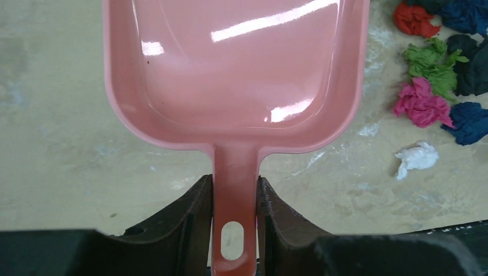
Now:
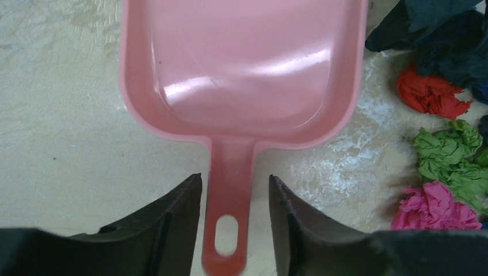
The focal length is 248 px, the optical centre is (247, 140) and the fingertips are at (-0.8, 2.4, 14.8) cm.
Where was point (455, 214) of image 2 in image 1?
[433, 101]
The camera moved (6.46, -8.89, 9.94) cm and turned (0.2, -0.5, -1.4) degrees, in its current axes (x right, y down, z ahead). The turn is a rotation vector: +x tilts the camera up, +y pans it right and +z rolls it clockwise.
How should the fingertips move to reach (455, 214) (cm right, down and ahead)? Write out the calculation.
Match in image 1: (433, 101)
Lens distortion: small
Without the rotation = (433, 101) rotated by (-0.2, 0.5, 1.4) degrees = (437, 106)
Disparity in y = 106 - 214 = -108 px
Pixels from centre = 106 - 140 = -34 px
Depth = (focal length * move down - pixels from centre * move ahead) / disparity = (248 * (-8.89) - (-34) * 9.94) / (-108) = (-2204.72 - (-337.96)) / (-108) = -1866.76 / (-108) = 17.3 cm
Right of the camera ~ 14.7 cm
Down from the camera ~ 5.2 cm
From the fingertips = (right, down, depth) - fingertips = (14.7, 5.2, 17.3) - (-0.8, 2.4, 14.8) = (15.5, 2.8, 2.5) cm
Would the fingertips close on that exact spot? no
